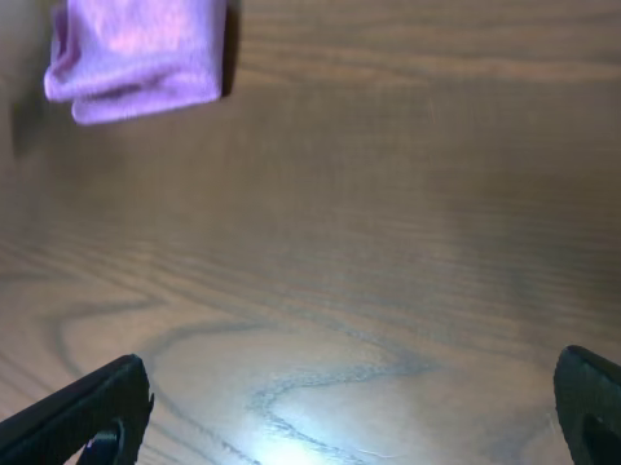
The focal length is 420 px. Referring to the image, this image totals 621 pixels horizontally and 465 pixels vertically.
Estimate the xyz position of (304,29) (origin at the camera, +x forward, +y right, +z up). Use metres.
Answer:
(0.333, -0.004, 0.162)

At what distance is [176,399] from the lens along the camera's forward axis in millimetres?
283

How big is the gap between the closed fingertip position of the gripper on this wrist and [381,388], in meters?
0.155

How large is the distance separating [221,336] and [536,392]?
0.191 metres

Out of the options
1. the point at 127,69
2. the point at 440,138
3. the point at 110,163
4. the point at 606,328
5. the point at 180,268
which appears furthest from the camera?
the point at 110,163

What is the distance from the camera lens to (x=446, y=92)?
27.2 cm

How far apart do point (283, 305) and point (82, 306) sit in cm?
17.1

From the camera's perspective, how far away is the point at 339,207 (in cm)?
27.8

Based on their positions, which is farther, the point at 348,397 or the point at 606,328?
the point at 348,397

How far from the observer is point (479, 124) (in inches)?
10.13

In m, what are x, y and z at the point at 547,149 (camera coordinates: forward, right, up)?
(0.237, 0.140, 0.049)

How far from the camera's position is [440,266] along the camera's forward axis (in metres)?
0.242

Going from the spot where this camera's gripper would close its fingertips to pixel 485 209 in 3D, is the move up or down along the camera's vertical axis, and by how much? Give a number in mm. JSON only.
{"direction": "up", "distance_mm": 48}

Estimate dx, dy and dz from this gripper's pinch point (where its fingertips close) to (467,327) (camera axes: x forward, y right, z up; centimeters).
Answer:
(13.3, 8.1, -1.9)

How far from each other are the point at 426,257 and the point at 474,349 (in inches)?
2.29

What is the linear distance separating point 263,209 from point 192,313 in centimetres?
8.7

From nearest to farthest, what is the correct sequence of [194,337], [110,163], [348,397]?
[348,397] → [194,337] → [110,163]

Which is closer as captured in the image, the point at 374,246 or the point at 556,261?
the point at 556,261

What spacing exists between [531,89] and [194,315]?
0.266 meters

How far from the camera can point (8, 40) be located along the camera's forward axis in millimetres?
490

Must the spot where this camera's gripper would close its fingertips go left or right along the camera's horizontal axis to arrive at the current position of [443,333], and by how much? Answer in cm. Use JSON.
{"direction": "right", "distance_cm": 6.8}

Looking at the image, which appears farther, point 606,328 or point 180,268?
point 180,268

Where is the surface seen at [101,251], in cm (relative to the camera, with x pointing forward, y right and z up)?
(34.5, -16.5, -1.5)

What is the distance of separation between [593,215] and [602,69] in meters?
0.093

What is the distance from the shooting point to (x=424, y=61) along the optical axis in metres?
0.285

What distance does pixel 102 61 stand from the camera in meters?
0.353

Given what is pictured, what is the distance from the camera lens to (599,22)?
246 millimetres
